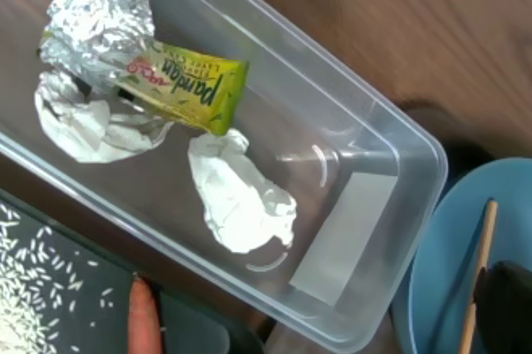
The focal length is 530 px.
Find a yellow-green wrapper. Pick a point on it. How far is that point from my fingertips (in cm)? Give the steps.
Where the fingertips would meet: pixel (222, 292), depth ~ 9.5 cm
Yellow-green wrapper: pixel (177, 81), depth ~ 32.0 cm
Forward = object depth - fingertip depth = 32.0 - 9.5 = 22.5 cm
Right of the fingertips ~ -3.0 cm
Down from the fingertips ~ -4.9 cm
Total distance = sqrt(forward**2 + right**2 + down**2) = sqrt(22.5**2 + (-3.0)**2 + (-4.9)**2) = 23.2 cm
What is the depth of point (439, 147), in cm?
30.6
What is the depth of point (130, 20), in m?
0.311
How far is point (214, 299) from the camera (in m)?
0.353
